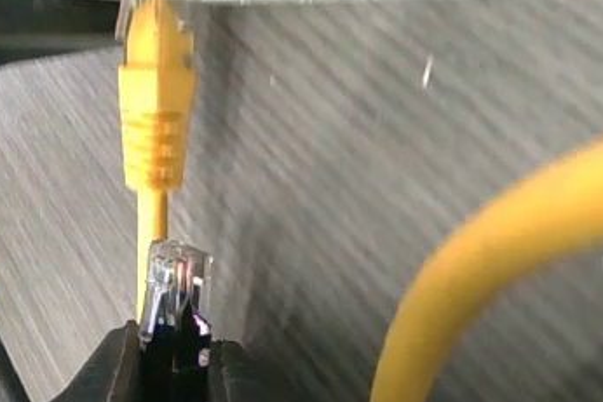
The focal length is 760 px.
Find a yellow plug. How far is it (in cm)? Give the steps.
Pixel: (157, 79)
Endpoints: (124, 150), (185, 150)
Apparent size = 185 - 124 = 61 px
Physical size ≈ 1.1 cm
Depth = focal length · physical size / apparent size = 760 · 1.1 / 61 = 13.7 cm
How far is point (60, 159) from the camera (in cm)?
20.8
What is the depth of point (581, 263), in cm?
9.1
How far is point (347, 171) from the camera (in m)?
0.121
